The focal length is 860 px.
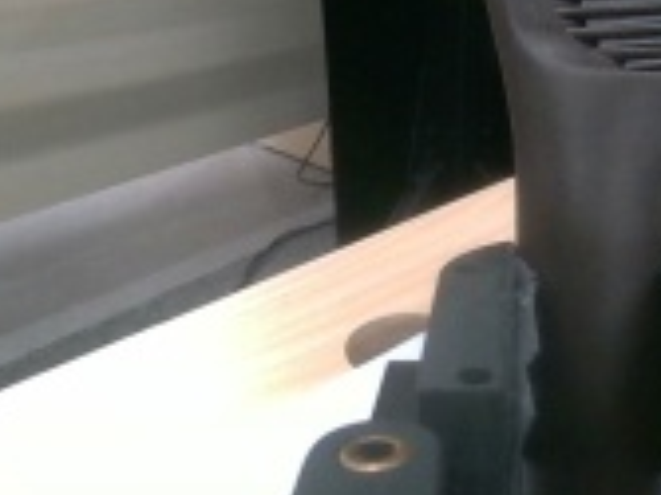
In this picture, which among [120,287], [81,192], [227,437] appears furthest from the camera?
[120,287]

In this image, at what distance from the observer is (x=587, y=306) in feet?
0.279

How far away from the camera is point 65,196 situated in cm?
143.2

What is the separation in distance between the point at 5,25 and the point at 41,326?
0.505 m

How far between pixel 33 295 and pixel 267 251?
41.0 cm

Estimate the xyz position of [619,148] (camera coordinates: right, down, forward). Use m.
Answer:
(0.029, -0.010, 0.082)

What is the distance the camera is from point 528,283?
3.46 inches

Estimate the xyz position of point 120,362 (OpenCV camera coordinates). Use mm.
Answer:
(-77, 44, 349)

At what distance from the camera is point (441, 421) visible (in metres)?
0.072

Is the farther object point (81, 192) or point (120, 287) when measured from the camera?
point (120, 287)

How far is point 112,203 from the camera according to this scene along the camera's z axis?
6.331 ft

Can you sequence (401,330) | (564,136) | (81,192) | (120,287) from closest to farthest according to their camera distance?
1. (564,136)
2. (401,330)
3. (81,192)
4. (120,287)

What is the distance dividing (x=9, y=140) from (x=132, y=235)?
48.9cm

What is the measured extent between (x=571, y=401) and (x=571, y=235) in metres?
0.018

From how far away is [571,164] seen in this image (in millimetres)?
83

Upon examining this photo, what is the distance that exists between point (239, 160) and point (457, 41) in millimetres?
966

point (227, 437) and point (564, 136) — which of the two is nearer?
point (564, 136)

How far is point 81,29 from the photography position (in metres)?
1.348

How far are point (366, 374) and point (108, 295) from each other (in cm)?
138.5

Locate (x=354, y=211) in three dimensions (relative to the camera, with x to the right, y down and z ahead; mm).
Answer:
(42, -54, 1338)

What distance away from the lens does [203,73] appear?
4.908 feet

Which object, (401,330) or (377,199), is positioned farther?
(377,199)

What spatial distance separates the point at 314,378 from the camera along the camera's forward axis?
0.331 metres
